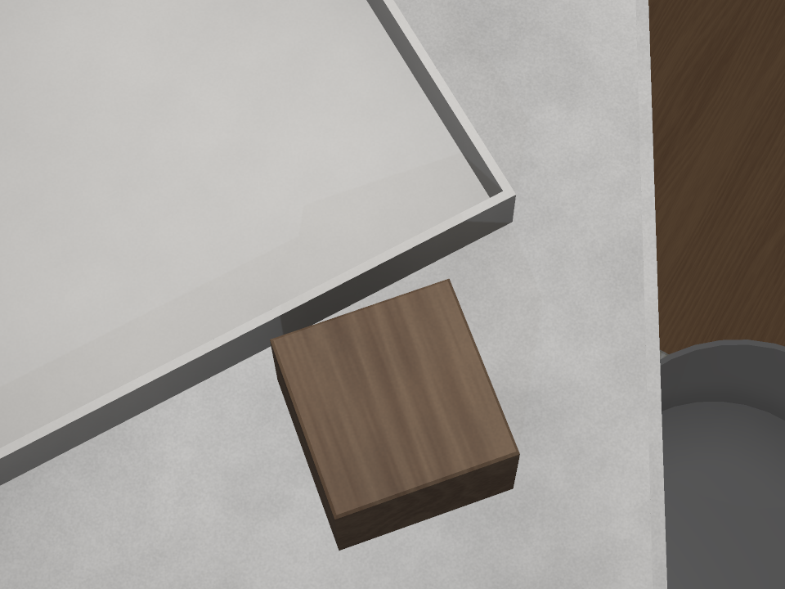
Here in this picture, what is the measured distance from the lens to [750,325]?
1.791 meters

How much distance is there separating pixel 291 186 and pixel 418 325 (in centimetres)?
7.6

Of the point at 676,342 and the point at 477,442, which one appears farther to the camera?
the point at 676,342

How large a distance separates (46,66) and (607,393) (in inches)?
7.82

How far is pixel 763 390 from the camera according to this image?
1.091 m

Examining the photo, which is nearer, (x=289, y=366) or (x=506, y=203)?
(x=289, y=366)

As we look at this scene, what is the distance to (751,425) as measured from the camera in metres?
1.114

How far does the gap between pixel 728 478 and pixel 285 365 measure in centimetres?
63.2

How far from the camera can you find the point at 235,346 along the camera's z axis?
543 millimetres

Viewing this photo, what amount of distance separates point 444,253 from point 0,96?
145 millimetres

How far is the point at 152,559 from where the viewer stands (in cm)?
53.4

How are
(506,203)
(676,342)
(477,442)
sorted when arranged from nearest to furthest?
(477,442), (506,203), (676,342)

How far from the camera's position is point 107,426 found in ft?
1.790

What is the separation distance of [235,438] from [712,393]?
1.986ft

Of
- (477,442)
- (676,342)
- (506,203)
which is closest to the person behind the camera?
(477,442)

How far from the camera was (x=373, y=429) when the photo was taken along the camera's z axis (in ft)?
1.674

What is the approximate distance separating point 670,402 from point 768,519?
0.086m

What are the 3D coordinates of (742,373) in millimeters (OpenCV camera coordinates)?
(197, 44, 1074)

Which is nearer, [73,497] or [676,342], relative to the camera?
[73,497]

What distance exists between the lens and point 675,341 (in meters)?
1.785

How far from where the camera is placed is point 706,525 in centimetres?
109.2

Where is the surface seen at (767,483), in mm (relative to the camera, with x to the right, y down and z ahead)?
(216, 109, 1101)

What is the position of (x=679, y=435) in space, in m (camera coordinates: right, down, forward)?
(0.167, 0.082, 1.112)
